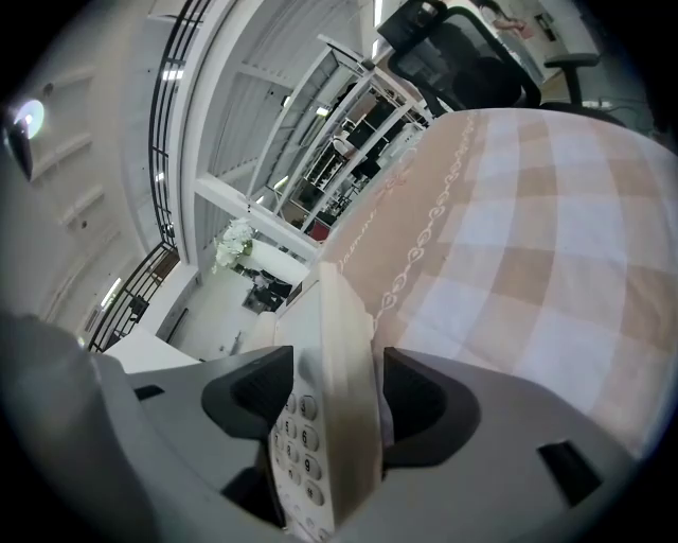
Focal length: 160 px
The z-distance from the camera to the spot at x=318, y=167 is 5.8 meters.
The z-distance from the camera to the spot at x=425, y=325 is 0.1 meters.
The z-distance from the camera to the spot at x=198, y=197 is 1.9 meters.
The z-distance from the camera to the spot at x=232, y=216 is 4.2 meters.
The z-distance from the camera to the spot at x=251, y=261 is 0.4 meters.
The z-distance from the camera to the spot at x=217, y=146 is 1.8 meters.
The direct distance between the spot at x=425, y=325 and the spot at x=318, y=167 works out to 7.2 meters.
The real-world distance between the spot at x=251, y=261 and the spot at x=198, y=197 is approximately 2.6 meters.
